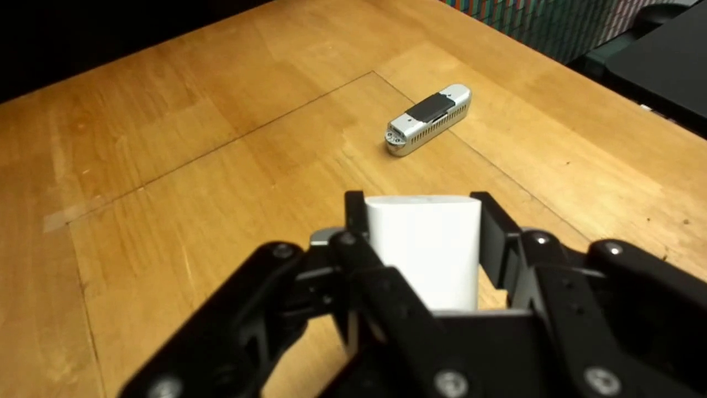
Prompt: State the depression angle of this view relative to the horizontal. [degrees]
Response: 50

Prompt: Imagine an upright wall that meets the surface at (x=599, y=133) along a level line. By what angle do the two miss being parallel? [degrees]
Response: 90

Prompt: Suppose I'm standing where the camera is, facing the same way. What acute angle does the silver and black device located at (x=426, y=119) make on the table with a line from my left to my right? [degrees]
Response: 36

